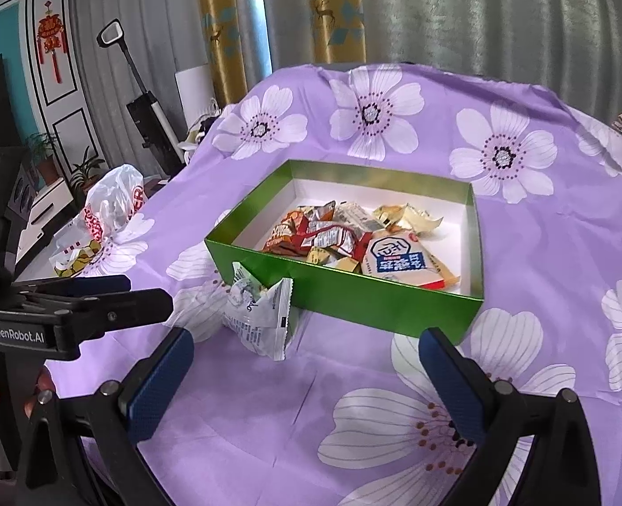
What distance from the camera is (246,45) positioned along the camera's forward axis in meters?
0.847

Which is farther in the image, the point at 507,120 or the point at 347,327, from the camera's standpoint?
the point at 507,120

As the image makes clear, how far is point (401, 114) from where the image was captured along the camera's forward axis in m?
0.492

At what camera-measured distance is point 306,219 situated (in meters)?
0.315

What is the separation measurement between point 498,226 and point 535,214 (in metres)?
0.097

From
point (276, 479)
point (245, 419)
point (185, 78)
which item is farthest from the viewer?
point (185, 78)

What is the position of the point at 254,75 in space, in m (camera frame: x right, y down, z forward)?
(-0.235, -0.736, 0.938)

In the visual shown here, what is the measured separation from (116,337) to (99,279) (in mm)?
126

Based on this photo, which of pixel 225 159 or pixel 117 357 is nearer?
pixel 117 357

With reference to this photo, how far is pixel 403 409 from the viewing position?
0.601 feet

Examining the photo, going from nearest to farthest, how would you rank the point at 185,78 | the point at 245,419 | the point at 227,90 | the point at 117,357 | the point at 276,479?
the point at 276,479 → the point at 245,419 → the point at 117,357 → the point at 185,78 → the point at 227,90

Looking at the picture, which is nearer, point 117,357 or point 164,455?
point 164,455

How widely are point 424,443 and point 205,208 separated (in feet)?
1.461

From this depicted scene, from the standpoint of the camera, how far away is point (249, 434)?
0.179 meters

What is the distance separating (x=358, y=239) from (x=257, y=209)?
142 millimetres

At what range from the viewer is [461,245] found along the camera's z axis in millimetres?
310

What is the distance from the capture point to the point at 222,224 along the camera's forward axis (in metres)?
0.288

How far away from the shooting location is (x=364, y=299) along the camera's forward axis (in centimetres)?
22.4

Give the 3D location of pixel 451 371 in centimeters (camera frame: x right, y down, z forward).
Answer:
(4.9, 4.1, 7.9)

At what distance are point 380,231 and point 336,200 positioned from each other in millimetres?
121

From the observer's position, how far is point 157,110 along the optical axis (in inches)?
41.70

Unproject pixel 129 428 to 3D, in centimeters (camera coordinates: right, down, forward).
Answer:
(-5.2, 5.1, 5.2)

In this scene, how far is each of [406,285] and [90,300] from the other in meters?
0.199
